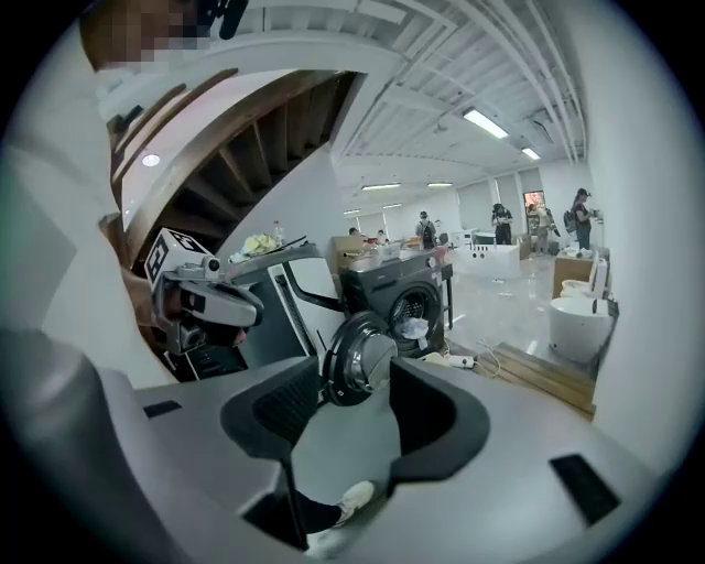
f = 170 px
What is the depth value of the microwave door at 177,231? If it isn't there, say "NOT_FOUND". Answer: NOT_FOUND
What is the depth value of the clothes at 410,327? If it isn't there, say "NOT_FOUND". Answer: about 43.1 inches
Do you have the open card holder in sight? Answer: no
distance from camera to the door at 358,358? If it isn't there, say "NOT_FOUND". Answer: about 25.5 inches
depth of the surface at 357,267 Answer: about 42.2 inches
